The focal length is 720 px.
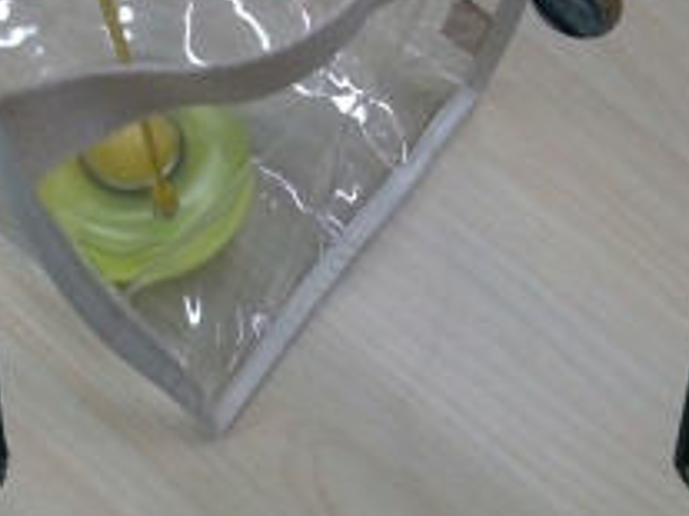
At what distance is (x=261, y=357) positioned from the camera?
0.293m

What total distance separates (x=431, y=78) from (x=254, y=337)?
0.496 feet

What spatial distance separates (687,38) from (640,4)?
2.9 centimetres

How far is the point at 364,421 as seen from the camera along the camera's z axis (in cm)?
30.1

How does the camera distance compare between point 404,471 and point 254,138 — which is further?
point 254,138

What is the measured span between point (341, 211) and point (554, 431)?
0.132m

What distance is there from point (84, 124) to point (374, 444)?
0.193m

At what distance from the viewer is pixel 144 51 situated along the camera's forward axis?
327 mm

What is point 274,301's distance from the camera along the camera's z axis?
11.96 inches

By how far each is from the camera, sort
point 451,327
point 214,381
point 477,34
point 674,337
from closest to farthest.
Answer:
point 214,381, point 451,327, point 674,337, point 477,34

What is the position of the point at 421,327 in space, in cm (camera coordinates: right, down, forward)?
(3.2, 3.1, 31.8)

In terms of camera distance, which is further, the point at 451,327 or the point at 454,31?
the point at 454,31

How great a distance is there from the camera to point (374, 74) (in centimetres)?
34.6

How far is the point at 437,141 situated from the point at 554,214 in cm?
6.4

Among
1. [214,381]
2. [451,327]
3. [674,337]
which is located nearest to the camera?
[214,381]

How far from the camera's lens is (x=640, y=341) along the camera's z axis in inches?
13.31

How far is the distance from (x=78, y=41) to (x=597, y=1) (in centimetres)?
26.2

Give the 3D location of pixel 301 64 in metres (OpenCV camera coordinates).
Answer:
(-0.010, -0.044, 0.168)

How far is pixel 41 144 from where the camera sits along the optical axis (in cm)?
15.0

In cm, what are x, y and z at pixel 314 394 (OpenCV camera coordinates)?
(-1.3, 5.7, 30.0)

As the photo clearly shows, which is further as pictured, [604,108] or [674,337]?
[604,108]

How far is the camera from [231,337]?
0.971ft

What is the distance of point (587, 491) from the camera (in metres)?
0.313
